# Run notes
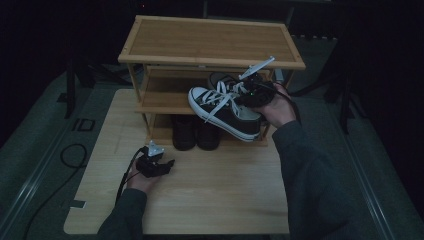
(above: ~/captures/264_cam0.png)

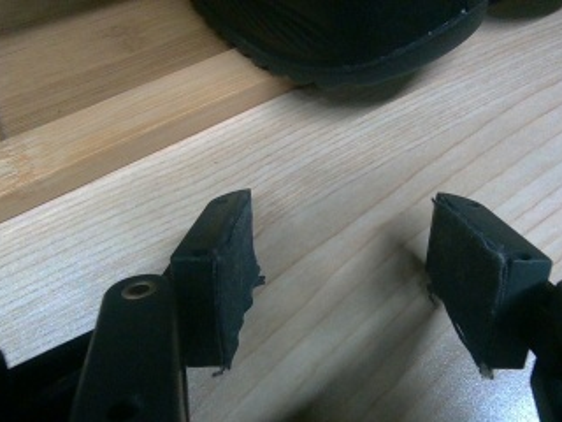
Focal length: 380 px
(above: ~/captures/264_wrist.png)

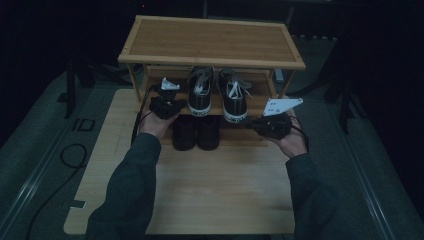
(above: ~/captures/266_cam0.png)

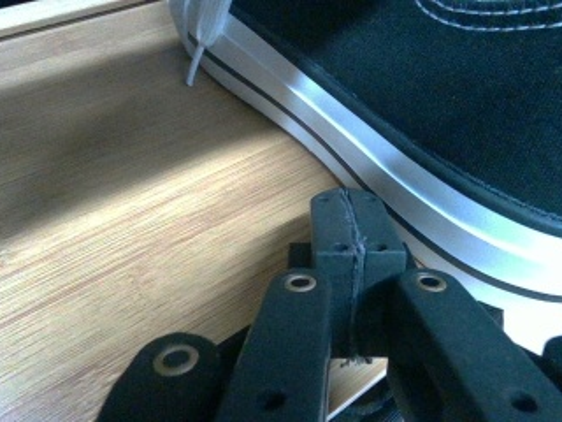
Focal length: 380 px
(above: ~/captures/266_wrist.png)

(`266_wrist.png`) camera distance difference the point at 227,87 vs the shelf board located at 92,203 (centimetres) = 3.1
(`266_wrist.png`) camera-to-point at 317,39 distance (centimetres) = 12.0
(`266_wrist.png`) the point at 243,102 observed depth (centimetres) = 15.4
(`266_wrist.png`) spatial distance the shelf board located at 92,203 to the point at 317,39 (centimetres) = 8.8
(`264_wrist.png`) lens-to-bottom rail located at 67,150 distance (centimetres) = 12.0
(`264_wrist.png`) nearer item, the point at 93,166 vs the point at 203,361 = point at 203,361
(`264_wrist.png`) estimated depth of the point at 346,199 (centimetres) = 11.9
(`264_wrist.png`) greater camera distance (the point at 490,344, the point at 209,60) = point at 209,60
